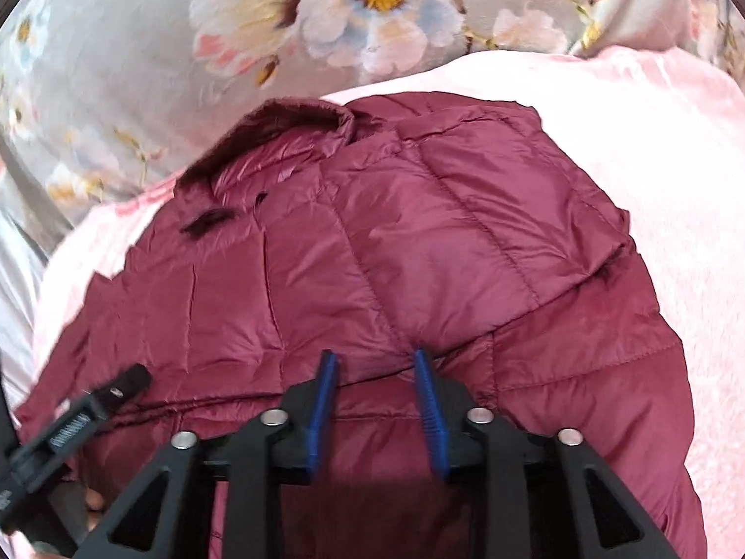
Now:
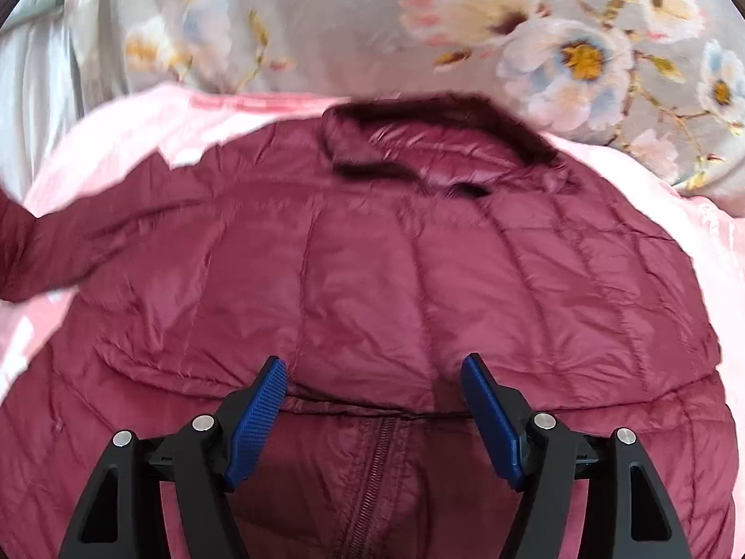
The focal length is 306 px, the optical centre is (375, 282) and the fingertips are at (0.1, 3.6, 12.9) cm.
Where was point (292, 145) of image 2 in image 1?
[165, 226]
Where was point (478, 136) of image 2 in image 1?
[290, 136]
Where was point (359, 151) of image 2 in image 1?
[196, 210]
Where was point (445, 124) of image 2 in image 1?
[265, 141]
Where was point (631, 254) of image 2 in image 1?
[417, 167]
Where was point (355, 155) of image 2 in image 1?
[190, 218]
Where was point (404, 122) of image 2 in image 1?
[236, 159]
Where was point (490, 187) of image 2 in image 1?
[277, 186]
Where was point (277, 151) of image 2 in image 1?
[157, 236]
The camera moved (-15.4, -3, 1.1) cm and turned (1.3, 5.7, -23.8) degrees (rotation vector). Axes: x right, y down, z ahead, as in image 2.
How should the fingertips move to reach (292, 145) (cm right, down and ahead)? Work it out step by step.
Same point in image 1: (165, 226)
Lens distortion: too large to triangulate
Estimated depth: about 27.0 cm
Right of the camera: about -8.1 cm
Down from the camera: about -13.5 cm
From the fingertips = (right, down, depth) - fingertips = (-8.1, -13.5, 27.0) - (0.1, 3.6, 12.9) = (-8.2, -17.1, 14.1) cm
Would closing now pinch that exact spot? no
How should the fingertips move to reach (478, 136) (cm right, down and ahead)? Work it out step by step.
Same point in image 1: (290, 136)
Lens distortion: too large to triangulate
Estimated depth: about 27.1 cm
Right of the camera: about 10.3 cm
Down from the camera: about -14.7 cm
From the fingertips = (right, down, depth) - fingertips = (10.3, -14.7, 27.1) - (0.1, 3.6, 12.9) = (10.2, -18.3, 14.2) cm
Would closing now pinch that exact spot? no
